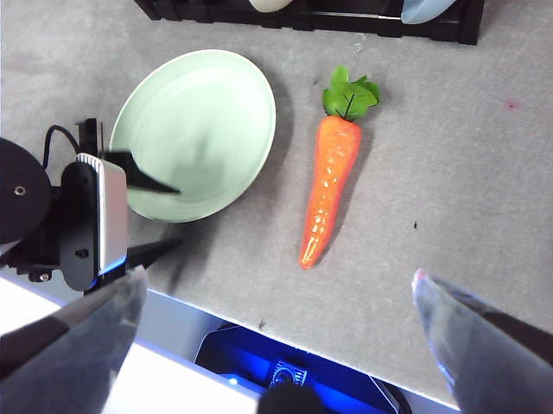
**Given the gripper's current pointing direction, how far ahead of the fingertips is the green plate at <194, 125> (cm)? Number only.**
33.8

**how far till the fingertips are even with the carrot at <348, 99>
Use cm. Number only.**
23.9

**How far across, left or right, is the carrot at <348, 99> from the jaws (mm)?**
right by 58

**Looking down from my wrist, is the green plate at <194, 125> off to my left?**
yes

